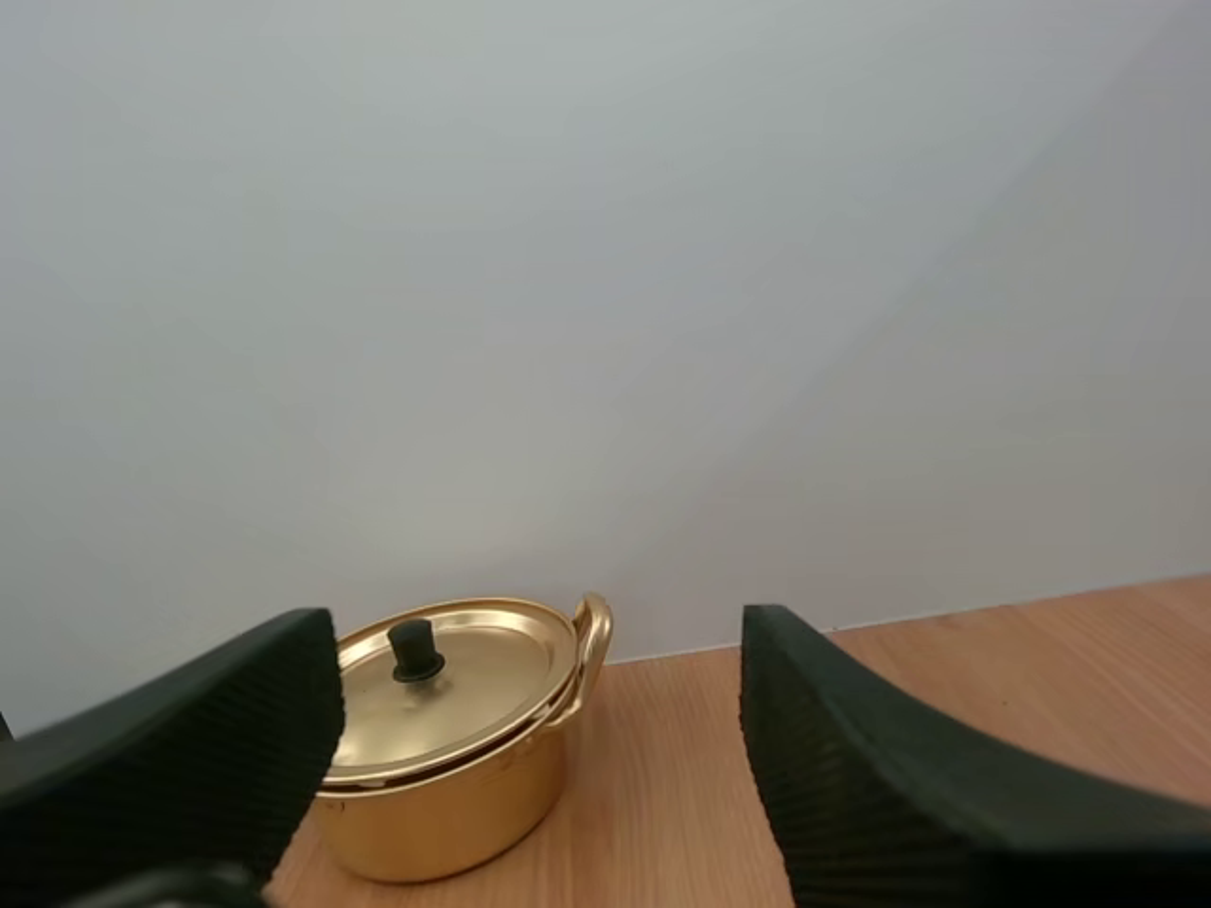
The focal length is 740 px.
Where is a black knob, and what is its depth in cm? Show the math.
Location: (419, 661)
Endpoints: (412, 619), (421, 680)
Size in pixels = √((421 - 412)² + (680 - 619)²) = 62 px
Real size ≈ 3.2 cm
Distance from the camera = focal length · real size / size in pixels = 740 · 3.2 / 62 = 38.2 cm
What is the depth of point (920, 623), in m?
0.496
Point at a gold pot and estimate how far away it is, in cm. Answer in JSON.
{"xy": [468, 691], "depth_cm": 36.8}
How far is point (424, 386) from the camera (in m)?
0.463
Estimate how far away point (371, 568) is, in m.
0.498
